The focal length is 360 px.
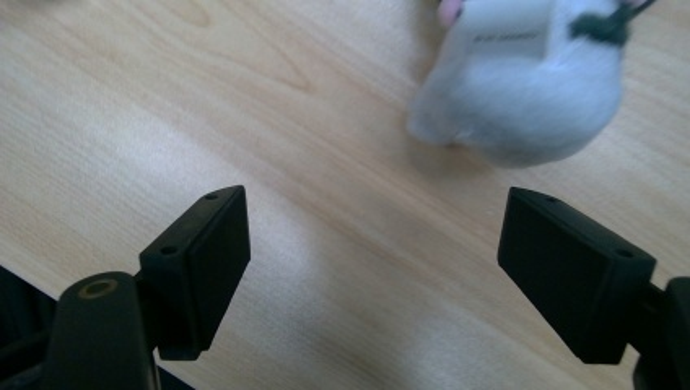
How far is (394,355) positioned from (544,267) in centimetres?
8.3

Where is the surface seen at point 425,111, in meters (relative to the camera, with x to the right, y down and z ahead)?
(0.026, -0.027, 0.113)

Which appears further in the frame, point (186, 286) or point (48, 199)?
point (48, 199)

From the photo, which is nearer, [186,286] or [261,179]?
[186,286]

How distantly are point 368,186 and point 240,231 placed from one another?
63 millimetres

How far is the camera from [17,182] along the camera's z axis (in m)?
0.148

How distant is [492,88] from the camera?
0.087 meters

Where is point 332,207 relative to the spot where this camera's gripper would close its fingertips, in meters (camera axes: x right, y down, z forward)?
(-0.013, -0.002, 0.029)

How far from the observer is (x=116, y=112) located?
14.4cm

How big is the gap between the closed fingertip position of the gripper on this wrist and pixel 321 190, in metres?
0.035

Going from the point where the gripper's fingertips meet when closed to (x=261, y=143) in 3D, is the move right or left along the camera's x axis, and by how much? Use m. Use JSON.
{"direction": "left", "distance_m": 0.042}

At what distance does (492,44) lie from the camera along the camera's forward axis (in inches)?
3.18

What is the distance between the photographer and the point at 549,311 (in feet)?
0.260

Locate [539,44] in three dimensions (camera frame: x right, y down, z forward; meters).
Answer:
(0.043, -0.033, 0.078)

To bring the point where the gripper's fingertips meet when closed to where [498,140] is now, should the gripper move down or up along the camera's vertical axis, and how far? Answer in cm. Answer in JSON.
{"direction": "up", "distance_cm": 2.1}

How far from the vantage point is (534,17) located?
73mm

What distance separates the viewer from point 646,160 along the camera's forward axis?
0.436 feet

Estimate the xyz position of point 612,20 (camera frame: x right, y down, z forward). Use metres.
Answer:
(0.065, -0.042, 0.085)

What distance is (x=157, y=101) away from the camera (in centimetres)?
14.3

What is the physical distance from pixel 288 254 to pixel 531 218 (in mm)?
91

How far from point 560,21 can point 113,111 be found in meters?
0.158

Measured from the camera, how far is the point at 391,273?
0.141 m

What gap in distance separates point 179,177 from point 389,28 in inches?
4.03

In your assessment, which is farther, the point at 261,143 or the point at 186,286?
the point at 261,143

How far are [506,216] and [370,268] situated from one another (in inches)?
2.46
